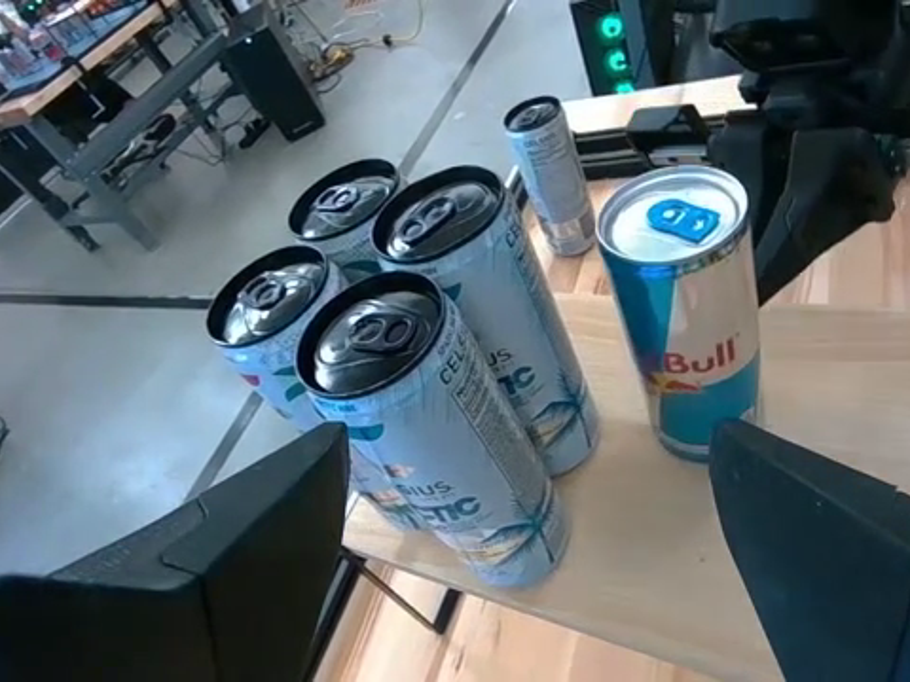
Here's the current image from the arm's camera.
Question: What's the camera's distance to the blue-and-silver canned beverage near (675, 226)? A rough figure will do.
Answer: 21 cm

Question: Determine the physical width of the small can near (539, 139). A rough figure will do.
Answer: 5 cm

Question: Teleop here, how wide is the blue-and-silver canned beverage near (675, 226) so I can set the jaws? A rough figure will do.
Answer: 5 cm

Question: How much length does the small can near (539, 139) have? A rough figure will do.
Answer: 16 cm

